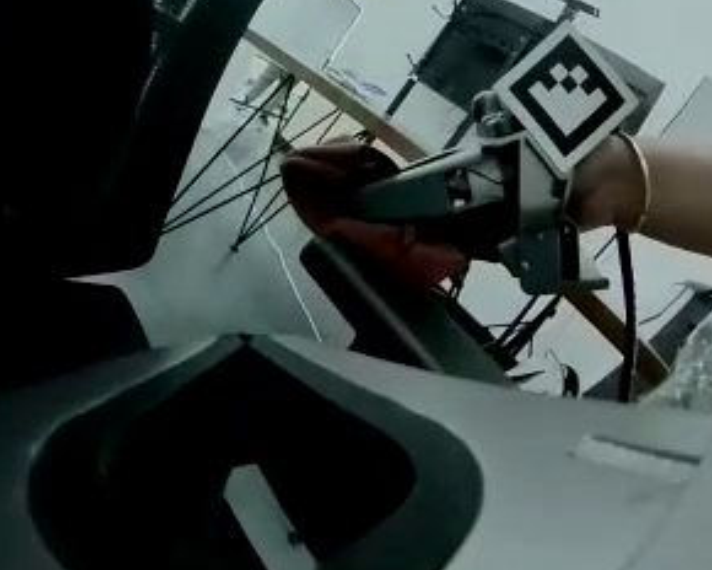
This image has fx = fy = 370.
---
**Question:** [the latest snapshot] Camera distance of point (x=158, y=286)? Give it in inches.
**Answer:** approximately 38.3 inches

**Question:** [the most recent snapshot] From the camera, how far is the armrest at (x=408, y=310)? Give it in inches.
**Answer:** approximately 9.8 inches

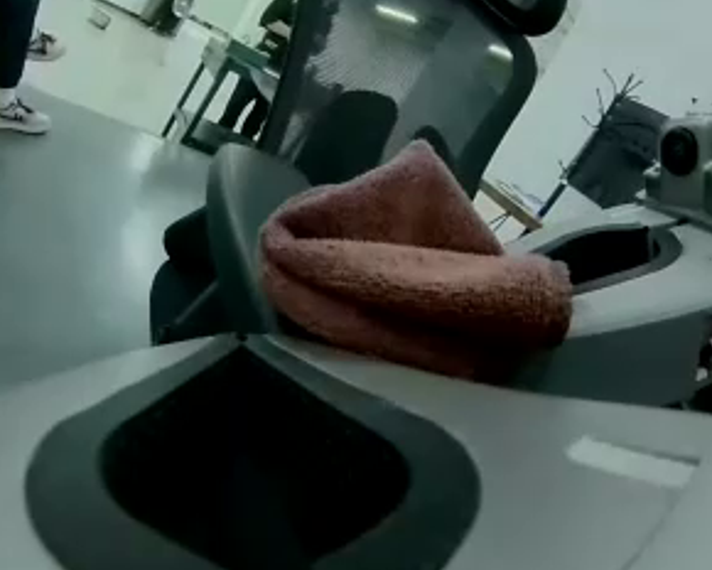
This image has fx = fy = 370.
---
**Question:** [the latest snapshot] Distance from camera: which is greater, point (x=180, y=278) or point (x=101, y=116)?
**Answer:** point (x=101, y=116)

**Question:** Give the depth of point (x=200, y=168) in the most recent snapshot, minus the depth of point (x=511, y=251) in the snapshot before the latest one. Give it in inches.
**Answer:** 54.3 inches

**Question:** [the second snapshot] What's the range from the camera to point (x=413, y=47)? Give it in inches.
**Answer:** approximately 17.8 inches

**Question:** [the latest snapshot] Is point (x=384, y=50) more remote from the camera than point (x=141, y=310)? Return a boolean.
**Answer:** false

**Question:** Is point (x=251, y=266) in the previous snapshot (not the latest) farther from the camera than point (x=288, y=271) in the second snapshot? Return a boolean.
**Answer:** true

